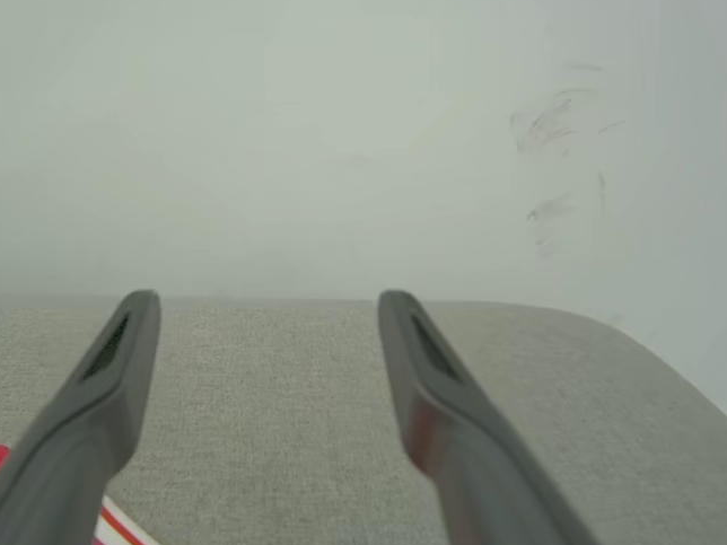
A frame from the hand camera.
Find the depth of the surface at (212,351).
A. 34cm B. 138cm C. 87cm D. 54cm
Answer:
A
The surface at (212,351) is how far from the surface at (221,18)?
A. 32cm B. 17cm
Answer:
A
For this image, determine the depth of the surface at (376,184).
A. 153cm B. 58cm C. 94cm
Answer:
B
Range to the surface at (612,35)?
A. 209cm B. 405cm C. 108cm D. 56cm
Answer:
D
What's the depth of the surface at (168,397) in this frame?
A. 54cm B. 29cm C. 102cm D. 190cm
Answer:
B
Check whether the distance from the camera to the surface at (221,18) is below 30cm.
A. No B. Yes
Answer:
A
